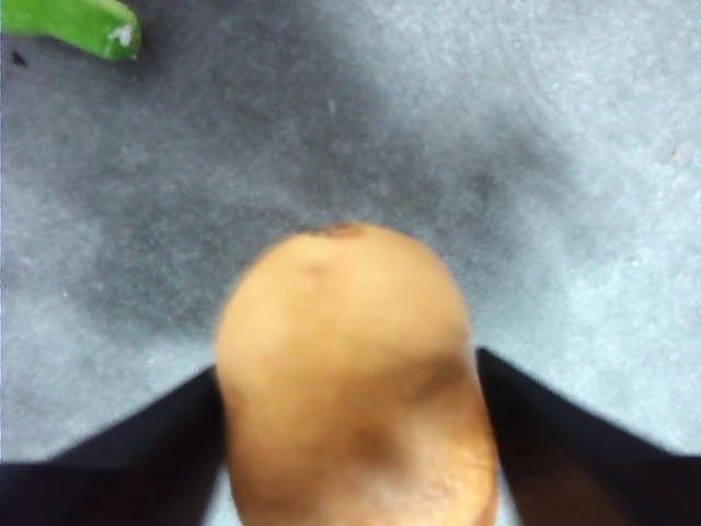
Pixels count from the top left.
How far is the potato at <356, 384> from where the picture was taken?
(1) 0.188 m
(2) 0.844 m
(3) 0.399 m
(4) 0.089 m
(4) 0.089 m
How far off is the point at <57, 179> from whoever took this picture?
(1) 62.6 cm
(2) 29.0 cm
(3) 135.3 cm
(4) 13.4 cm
(4) 13.4 cm
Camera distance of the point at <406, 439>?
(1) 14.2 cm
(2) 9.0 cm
(2) 9.0 cm
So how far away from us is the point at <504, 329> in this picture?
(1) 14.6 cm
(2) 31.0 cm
(1) 14.6 cm
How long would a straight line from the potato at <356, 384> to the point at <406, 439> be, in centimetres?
1.4 cm
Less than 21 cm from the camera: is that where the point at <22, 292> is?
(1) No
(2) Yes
(2) Yes
